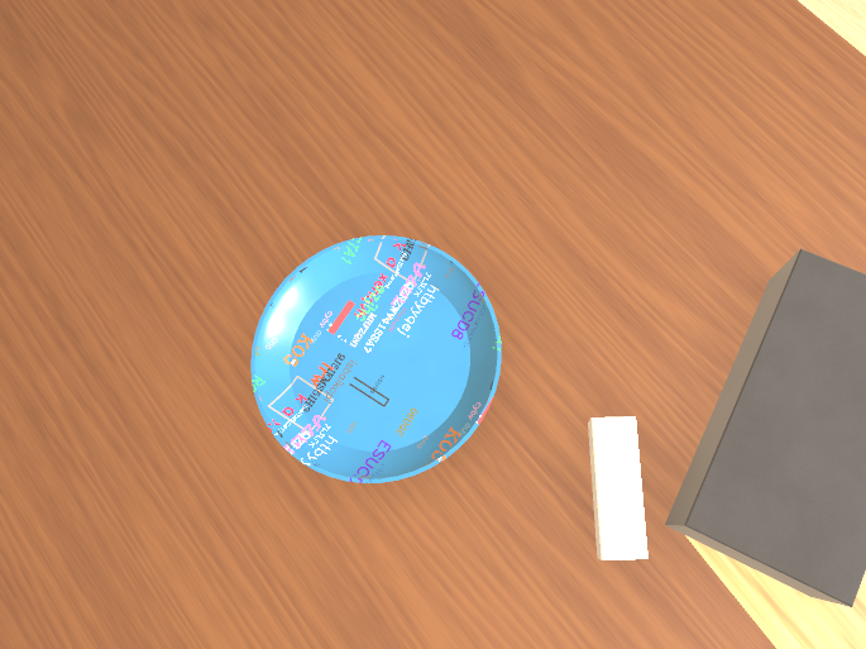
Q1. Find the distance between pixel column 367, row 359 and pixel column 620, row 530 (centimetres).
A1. 17.7

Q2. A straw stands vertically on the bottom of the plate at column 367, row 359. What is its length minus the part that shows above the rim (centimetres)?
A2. 1.4

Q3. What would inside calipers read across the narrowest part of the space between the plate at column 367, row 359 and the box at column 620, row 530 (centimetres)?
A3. 5.5

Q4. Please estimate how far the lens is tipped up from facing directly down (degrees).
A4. 17

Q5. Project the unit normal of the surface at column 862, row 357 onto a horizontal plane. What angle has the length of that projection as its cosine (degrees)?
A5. 90

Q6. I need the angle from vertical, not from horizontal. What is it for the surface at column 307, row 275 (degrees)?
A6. 48

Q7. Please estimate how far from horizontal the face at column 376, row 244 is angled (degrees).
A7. 42

